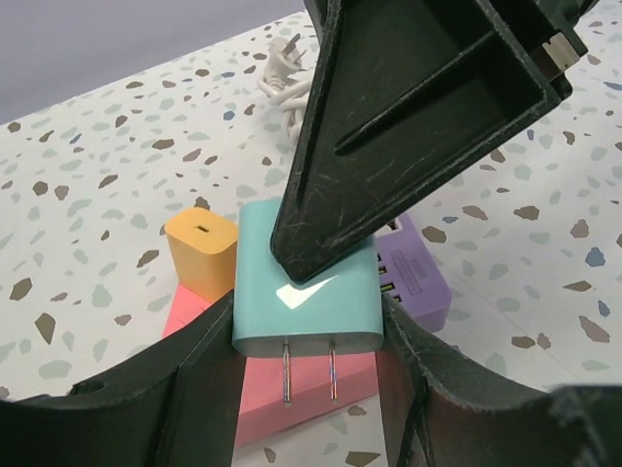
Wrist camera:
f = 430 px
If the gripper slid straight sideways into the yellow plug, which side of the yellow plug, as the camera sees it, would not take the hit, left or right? left
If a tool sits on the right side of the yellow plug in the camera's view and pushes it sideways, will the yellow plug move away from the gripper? yes
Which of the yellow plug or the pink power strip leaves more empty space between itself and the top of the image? the pink power strip
